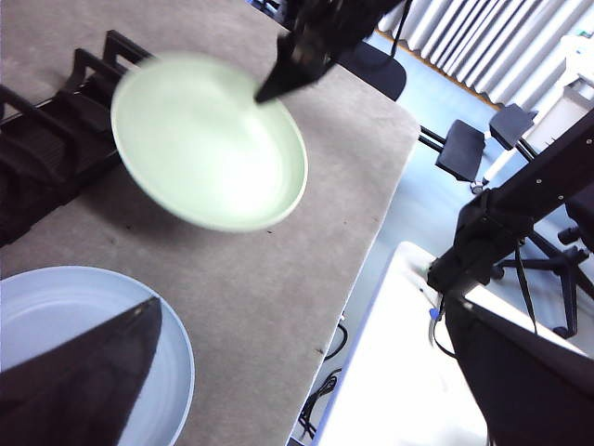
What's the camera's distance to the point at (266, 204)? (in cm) In camera coordinates, the point at (266, 204) has a depth of 45.2 centimeters.
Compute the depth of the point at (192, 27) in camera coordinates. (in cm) The distance between the lens and the point at (192, 27) is 75.6 centimeters.
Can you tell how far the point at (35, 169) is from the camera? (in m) The z-distance from the camera to the point at (35, 169) is 0.432 meters.
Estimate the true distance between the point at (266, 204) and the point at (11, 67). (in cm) Between the point at (266, 204) and the point at (11, 67), the distance is 38.1 centimeters.
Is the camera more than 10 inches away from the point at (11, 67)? yes
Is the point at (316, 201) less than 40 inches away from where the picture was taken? yes
